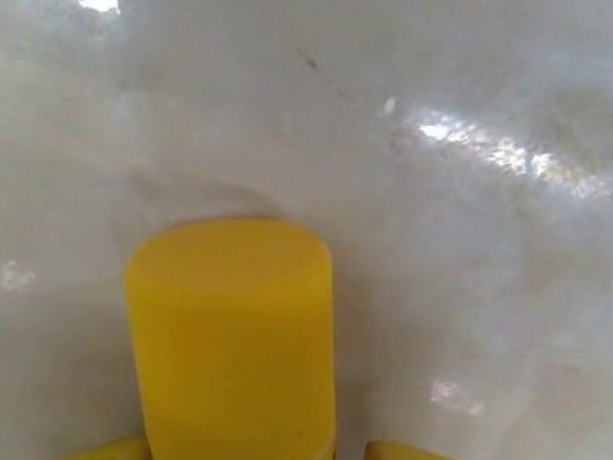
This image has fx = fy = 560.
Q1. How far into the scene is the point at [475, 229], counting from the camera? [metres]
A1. 0.086

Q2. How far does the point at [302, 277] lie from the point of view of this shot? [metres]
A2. 0.064

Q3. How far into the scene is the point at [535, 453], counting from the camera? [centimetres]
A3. 10.2

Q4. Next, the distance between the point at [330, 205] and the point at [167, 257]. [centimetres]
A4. 2.5

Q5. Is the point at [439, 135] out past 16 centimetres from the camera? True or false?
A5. False

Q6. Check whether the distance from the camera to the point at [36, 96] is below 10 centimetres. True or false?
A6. True

